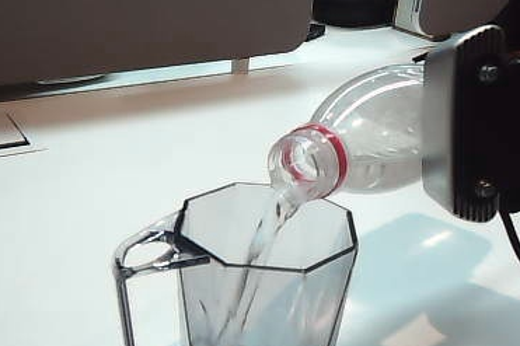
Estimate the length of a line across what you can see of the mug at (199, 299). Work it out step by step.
Real size: about 10.0 cm
Edges: (115, 280), (336, 332)
Size in pixels = sqrt((336 - 115)^2 + (332 - 280)^2) = 227 px
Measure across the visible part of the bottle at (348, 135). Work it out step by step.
Real size: about 5.0 cm
Edges: (340, 87), (357, 190)
Size in pixels = sqrt((357 - 340)^2 + (190 - 87)^2) = 104 px
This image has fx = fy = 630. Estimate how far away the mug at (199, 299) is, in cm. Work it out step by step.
Depth = focal length * real size / size in pixels = 630 * 10.0 / 227 = 27.8 cm
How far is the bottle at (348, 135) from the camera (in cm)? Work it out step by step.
Depth = focal length * real size / size in pixels = 630 * 5.0 / 104 = 30.3 cm
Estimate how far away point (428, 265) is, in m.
0.444
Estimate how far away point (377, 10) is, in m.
1.104
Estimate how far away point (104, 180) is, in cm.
55.4
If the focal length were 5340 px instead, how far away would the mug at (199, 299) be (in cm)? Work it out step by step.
Depth = focal length * real size / size in pixels = 5340 * 10.0 / 227 = 235.2 cm
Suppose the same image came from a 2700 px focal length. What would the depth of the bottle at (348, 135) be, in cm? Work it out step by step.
Depth = focal length * real size / size in pixels = 2700 * 5.0 / 104 = 129.8 cm
